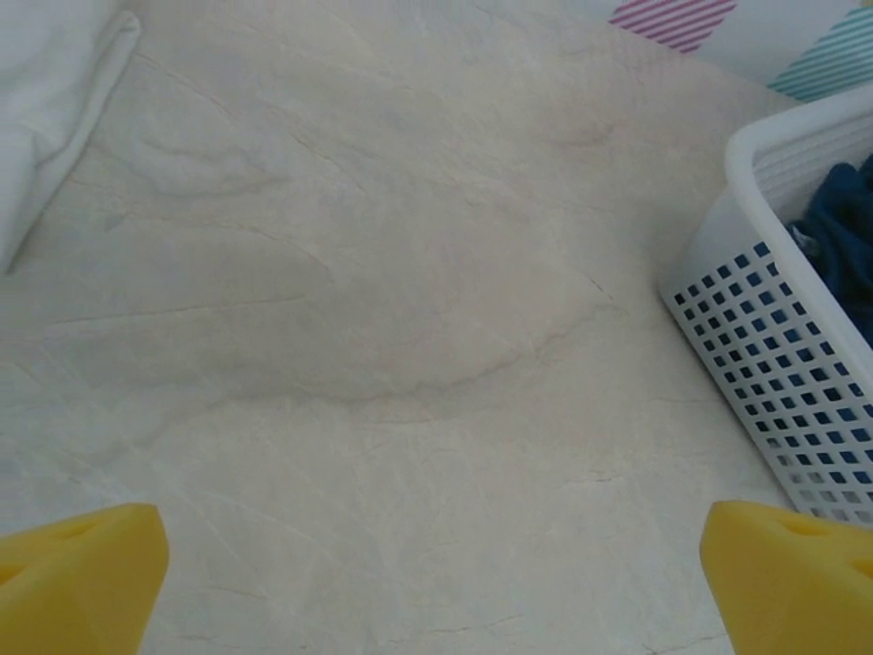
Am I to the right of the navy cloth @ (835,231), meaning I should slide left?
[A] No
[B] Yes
[A] No
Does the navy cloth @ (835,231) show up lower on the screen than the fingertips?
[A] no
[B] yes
[A] no
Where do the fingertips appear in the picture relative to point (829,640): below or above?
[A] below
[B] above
[B] above
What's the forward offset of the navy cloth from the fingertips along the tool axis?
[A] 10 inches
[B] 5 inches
[A] 10 inches
